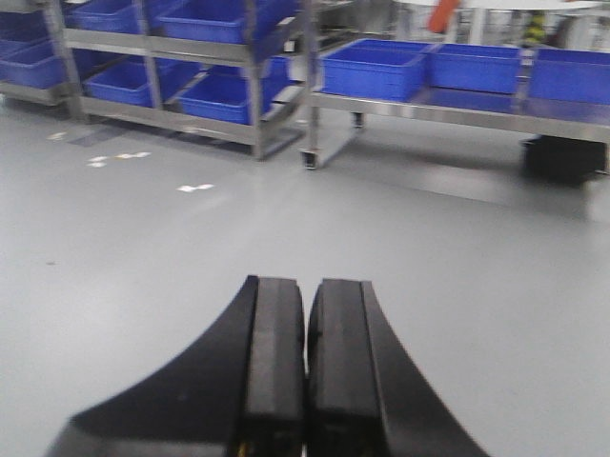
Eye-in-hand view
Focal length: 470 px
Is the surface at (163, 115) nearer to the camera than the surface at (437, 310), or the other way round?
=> the surface at (437, 310)
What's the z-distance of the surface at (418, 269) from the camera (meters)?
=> 1.65m
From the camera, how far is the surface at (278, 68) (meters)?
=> 2.71m
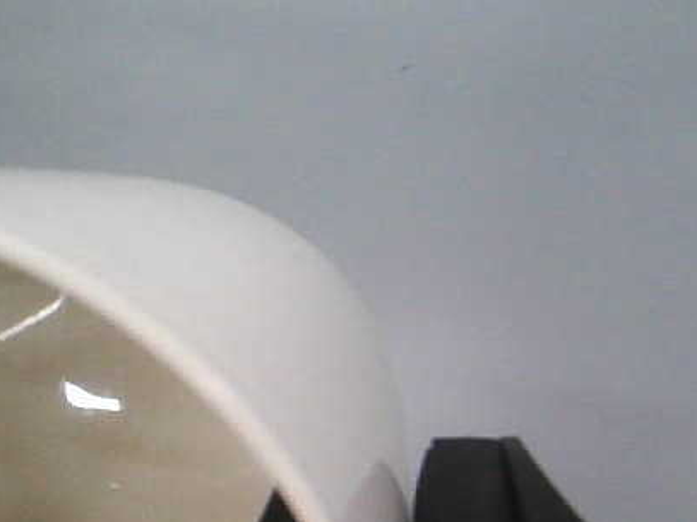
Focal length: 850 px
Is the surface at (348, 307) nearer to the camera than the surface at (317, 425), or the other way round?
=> the surface at (317, 425)
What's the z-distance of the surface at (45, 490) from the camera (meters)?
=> 0.16m
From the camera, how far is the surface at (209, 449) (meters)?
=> 0.16m
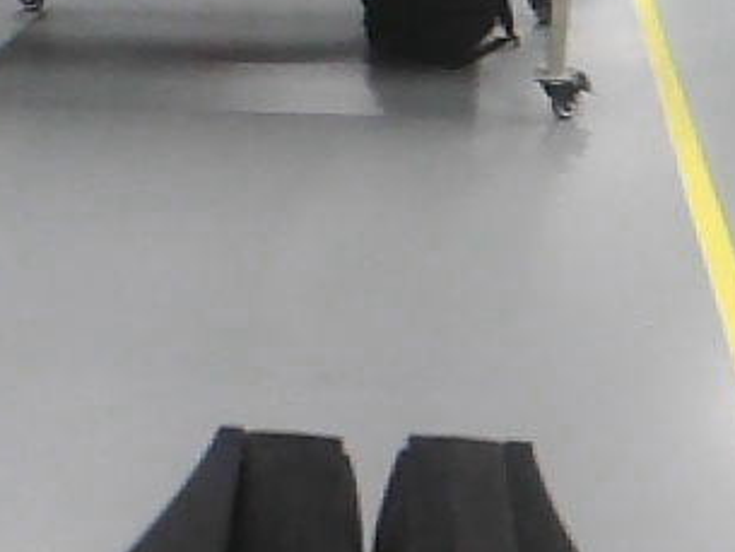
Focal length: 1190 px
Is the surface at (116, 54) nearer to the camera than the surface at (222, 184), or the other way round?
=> the surface at (222, 184)
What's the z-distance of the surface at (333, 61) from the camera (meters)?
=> 3.02m
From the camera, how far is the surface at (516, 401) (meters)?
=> 1.72m
